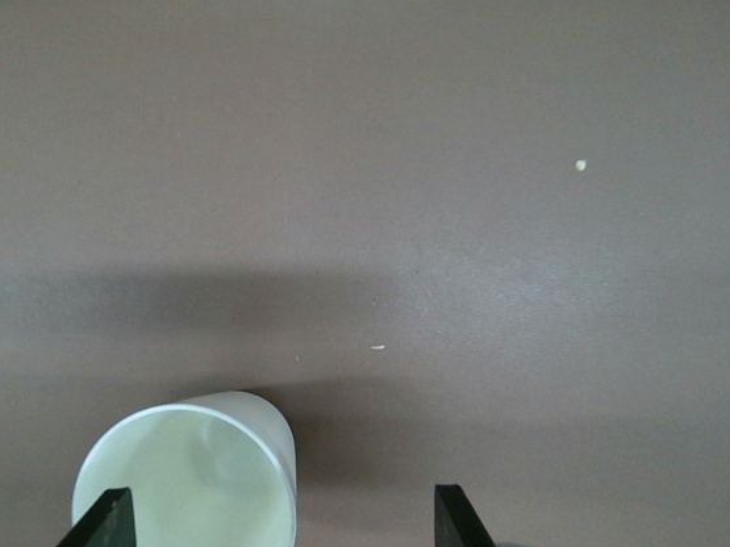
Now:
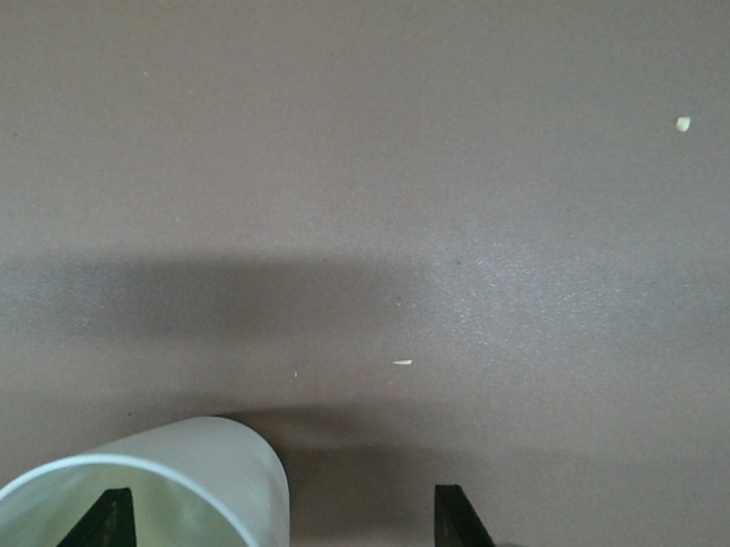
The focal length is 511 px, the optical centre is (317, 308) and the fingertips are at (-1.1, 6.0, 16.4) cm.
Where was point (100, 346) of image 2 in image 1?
[149, 340]
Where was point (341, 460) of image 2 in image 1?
[334, 423]
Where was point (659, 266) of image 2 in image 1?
[567, 270]
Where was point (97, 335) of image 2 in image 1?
[146, 332]
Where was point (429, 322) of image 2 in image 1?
[397, 317]
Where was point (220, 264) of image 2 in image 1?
[238, 276]
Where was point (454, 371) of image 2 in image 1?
[416, 353]
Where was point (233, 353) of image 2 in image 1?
[249, 343]
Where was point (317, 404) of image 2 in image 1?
[314, 381]
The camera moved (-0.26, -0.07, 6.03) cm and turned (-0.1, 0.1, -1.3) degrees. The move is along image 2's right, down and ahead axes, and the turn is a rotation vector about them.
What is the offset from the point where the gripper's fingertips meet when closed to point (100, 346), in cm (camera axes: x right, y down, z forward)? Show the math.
Same point in image 1: (149, 340)
Lens distortion: small
Without the rotation = (149, 340) rotated by (0.1, -0.1, 1.3) degrees = (147, 335)
Shift in x = 147 − 100 = 47 px
Pixels from centre = 147 − 317 = -170 px
Depth = (focal length × move right − pixels from centre × move ahead) ÷ shift = (511 × (-0.26) − (-170) × 6.03) ÷ 47 = (-132.86 − (-1025.1)) ÷ 47 = 892.24 ÷ 47 = 19.0 cm
Right of the camera = (x − centre x) × depth ÷ focal length = (100 − 317) × 19.0 ÷ 511 = -8.1 cm
Down from the camera = (y − centre y) × depth ÷ focal length = (346 − 308) × 19.0 ÷ 511 = 1.4 cm
Offset = (right, down, depth) − fingertips = (-8.1, 1.4, 19.0) − (-1.1, 6.0, 16.4) = (-7.0, -4.6, 2.6) cm
Between the fingers? no
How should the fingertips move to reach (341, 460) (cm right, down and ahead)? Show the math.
Same point in image 1: (334, 423)
Lens distortion: small
Without the rotation = (334, 423) rotated by (0.1, -0.1, 1.3) degrees = (330, 422)
Shift in y = 422 − 460 = -38 px
Pixels from centre = 422 − 308 = 114 px
Depth = (focal length × move down − pixels from centre × move ahead) ÷ shift = (511 × (-0.07) − 114 × 6.03) ÷ (-38) = (-35.77 − 687.42) ÷ (-38) = -723.19 ÷ (-38) = 19.0 cm
Right of the camera = (x − centre x) × depth ÷ focal length = (341 − 317) × 19.0 ÷ 511 = 0.9 cm
Down from the camera = (y − centre y) × depth ÷ focal length = (460 − 308) × 19.0 ÷ 511 = 5.7 cm
Offset = (right, down, depth) − fingertips = (0.9, 5.7, 19.0) − (-1.1, 6.0, 16.4) = (2.0, -0.3, 2.6) cm
Between the fingers? no
